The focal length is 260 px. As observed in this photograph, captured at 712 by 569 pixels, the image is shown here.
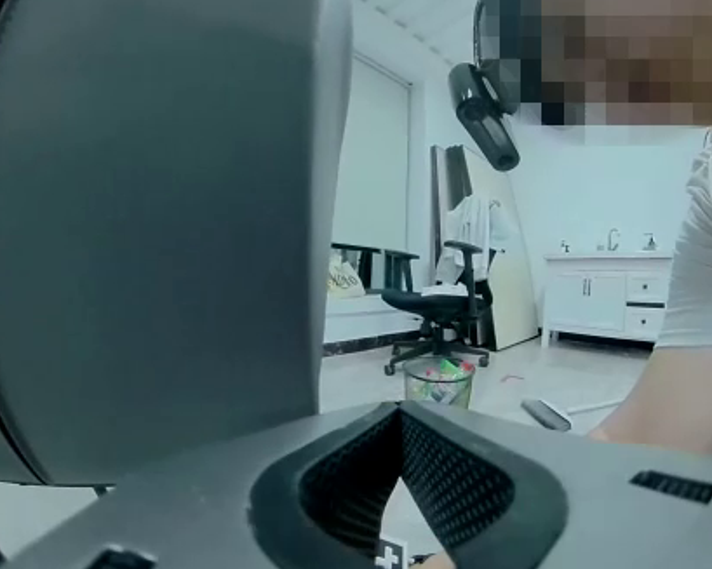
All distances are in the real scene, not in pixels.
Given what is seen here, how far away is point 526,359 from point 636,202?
185.7cm

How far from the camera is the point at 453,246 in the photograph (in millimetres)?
1251

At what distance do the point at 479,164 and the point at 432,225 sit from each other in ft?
2.709

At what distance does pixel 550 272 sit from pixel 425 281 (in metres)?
1.142

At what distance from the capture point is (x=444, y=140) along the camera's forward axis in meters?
2.389

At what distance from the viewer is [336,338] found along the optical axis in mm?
1824

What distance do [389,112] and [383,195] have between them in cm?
88.4

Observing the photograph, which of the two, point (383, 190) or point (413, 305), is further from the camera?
point (383, 190)

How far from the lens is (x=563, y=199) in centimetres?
210.1

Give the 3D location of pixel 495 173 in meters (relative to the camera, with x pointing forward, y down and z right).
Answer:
(2.386, -1.191, 1.447)

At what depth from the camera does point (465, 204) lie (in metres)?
1.751

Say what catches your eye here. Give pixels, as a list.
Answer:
- black mesh waste bin [441,383]

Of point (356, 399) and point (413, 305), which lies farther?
point (413, 305)

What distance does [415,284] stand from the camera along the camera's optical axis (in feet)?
7.775

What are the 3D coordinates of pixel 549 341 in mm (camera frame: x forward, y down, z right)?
(1999, 553, 1760)

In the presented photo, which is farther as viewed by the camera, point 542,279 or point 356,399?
point 542,279

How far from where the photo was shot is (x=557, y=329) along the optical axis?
1860 millimetres

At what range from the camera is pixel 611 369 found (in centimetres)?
118.3
